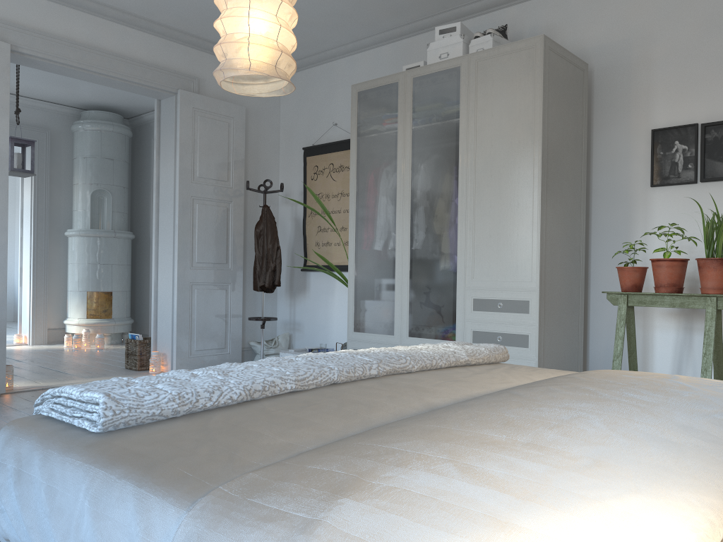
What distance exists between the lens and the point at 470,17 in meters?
4.58

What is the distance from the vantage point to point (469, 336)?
372 centimetres

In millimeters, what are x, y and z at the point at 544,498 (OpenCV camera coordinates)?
(206, 244, 706)

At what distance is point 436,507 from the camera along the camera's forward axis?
71 centimetres

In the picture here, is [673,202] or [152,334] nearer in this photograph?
[673,202]

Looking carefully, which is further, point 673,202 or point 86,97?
point 86,97

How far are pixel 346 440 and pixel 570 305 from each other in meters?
3.06

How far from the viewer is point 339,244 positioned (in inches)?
214

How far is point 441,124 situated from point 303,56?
1804mm

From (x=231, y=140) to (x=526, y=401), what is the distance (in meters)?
4.86

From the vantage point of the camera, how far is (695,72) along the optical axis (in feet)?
11.8

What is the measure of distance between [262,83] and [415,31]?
8.48 ft

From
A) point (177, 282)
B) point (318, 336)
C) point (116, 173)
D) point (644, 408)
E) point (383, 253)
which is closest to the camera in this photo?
point (644, 408)

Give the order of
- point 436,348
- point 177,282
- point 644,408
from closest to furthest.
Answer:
1. point 644,408
2. point 436,348
3. point 177,282

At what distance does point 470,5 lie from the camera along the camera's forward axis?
4496mm

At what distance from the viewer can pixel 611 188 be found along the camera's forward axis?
3904mm

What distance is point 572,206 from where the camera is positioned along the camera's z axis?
3.74 meters

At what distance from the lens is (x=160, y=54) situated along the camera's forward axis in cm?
506

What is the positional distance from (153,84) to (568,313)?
3.61 meters

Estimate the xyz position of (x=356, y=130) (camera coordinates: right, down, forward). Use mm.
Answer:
(-37, -1057, 4342)

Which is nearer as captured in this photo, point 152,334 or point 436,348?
point 436,348

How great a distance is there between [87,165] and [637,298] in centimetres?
623

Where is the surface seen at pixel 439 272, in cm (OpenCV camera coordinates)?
(78, -10, 626)
